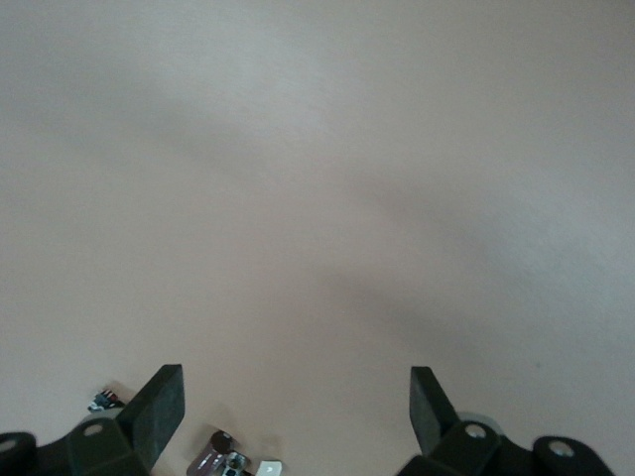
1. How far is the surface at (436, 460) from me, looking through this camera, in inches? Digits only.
3.5
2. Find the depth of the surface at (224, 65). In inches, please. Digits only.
13.6
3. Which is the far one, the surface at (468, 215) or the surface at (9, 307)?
surface at (9, 307)
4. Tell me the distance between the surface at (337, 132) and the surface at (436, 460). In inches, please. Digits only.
11.9
